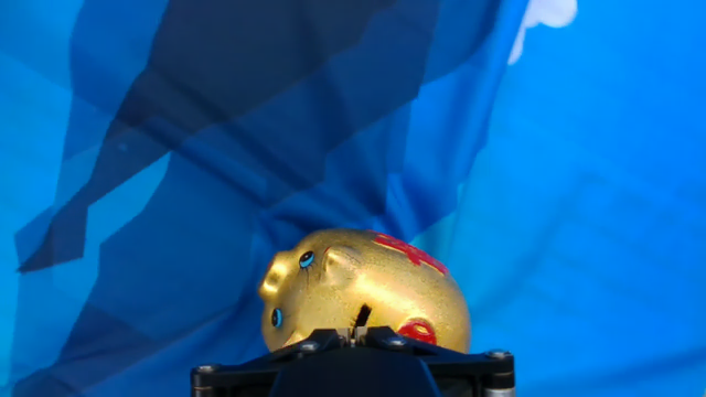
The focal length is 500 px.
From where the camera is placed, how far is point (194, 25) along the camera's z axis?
0.422 m

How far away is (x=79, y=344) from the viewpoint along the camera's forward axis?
406mm

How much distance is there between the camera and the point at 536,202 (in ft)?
1.487

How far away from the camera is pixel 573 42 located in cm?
45.6

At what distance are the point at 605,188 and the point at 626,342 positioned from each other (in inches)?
5.67

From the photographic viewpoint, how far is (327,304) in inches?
12.84

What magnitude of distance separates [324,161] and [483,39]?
0.178 metres

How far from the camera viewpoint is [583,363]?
0.457 metres

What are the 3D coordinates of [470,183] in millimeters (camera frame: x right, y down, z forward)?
(101, -20, 447)

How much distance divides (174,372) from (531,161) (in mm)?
360

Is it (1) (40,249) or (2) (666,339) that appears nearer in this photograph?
(1) (40,249)

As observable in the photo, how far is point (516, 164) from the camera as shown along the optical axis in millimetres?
451

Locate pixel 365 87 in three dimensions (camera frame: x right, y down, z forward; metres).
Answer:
(0.007, -0.103, 0.436)

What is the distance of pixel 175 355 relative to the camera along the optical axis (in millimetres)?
419

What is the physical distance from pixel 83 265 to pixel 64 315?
0.143ft

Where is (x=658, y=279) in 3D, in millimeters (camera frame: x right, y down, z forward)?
(280, 69, 465)

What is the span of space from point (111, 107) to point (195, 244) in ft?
0.435

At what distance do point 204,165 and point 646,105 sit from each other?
0.405 m

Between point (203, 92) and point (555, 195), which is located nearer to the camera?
point (203, 92)

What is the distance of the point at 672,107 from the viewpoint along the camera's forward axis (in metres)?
0.467

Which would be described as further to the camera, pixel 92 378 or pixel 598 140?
pixel 598 140
